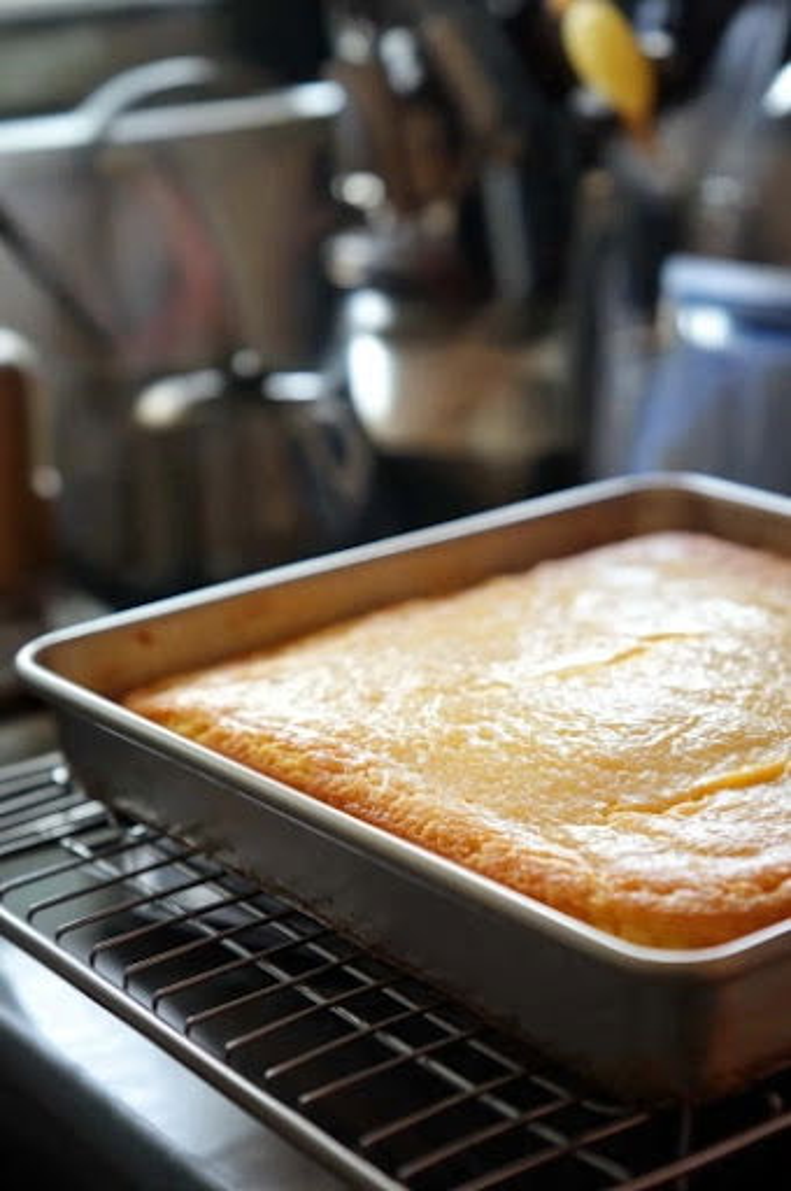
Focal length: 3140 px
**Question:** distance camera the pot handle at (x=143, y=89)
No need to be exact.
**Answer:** 2.19 meters from the camera.

